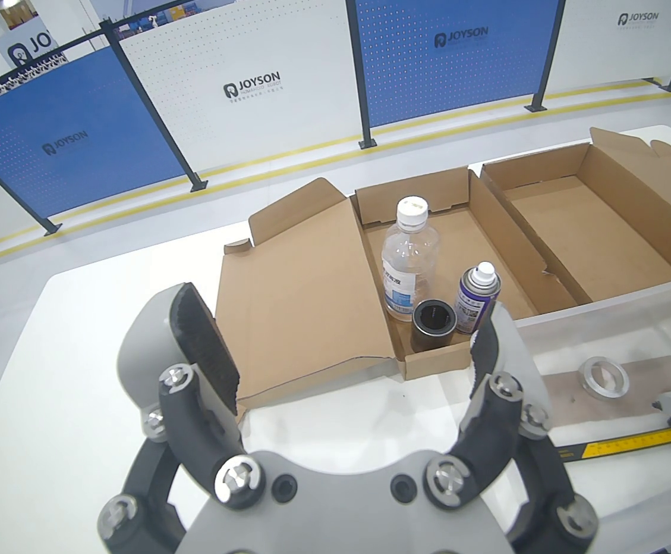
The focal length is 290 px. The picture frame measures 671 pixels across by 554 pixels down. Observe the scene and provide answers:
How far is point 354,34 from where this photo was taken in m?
1.86

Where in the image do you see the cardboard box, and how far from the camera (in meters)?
(444, 192), 0.507 meters

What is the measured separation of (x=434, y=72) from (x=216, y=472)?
265.7 centimetres

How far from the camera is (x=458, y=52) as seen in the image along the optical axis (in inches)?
78.15

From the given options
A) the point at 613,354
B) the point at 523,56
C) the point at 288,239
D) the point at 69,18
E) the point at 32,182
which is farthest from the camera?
the point at 32,182

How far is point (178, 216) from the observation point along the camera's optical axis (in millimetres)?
2259

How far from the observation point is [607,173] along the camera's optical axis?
1.511 ft

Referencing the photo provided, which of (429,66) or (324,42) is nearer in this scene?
(324,42)

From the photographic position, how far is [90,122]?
202.0 centimetres

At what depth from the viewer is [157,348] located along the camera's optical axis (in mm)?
97

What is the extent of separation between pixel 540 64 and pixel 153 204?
10.818 ft

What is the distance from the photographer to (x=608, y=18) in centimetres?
181.8

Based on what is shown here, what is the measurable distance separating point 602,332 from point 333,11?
2280mm

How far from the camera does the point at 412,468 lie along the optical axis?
61 mm

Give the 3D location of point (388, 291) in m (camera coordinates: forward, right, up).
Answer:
(0.368, 0.070, -0.019)

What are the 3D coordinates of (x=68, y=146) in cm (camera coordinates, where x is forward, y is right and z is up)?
(210.8, -203.8, 99.9)

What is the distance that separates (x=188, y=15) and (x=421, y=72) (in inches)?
62.07

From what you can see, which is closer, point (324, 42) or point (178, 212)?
point (324, 42)
